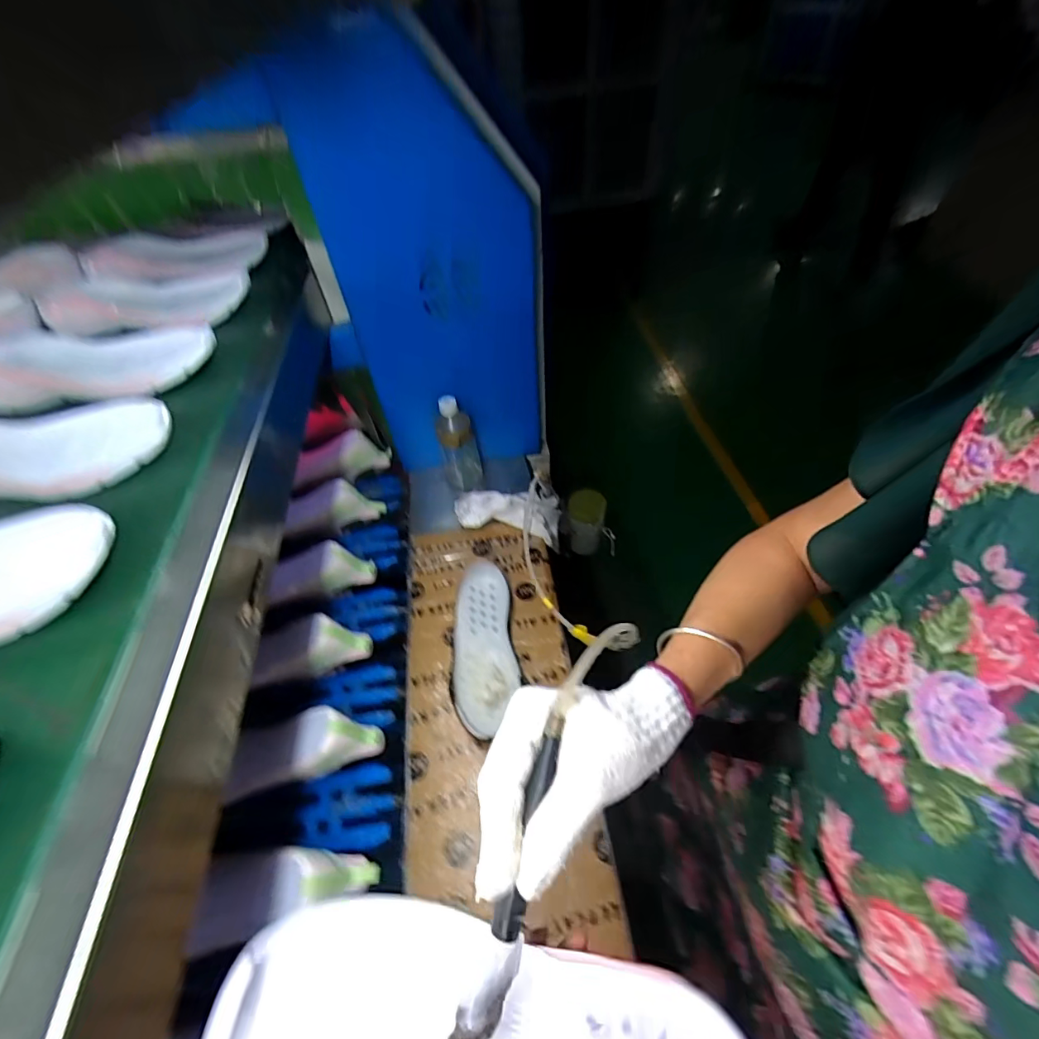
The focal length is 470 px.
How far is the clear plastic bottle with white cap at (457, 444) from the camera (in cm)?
86.3
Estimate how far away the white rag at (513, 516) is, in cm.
83.4
